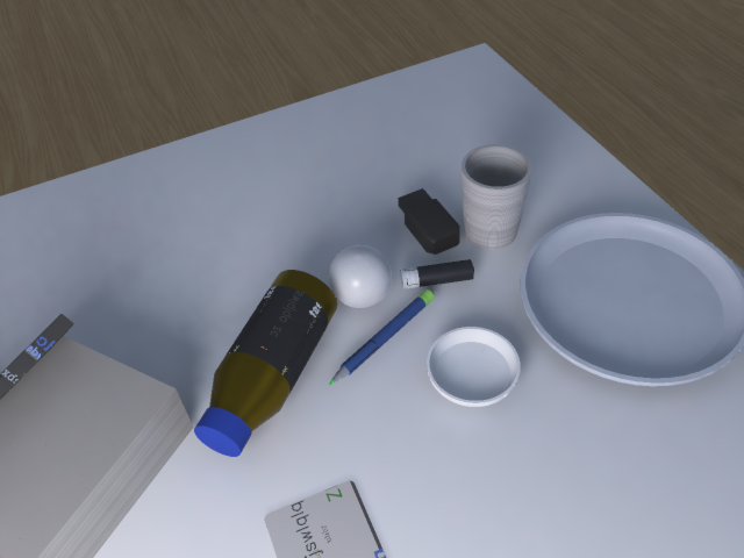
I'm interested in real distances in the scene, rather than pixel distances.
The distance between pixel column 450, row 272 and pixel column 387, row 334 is 65 millimetres.
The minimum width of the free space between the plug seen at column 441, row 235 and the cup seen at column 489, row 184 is 5 millimetres.
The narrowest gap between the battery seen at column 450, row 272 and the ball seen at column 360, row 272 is 9 millimetres.
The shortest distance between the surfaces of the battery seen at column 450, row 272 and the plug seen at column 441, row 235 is 16 millimetres.
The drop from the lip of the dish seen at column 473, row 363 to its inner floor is 9 millimetres.
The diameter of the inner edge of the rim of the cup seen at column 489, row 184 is 43 millimetres.
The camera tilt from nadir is 42°.
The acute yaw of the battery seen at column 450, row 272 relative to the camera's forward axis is 86°.
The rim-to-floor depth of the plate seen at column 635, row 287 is 12 millimetres.
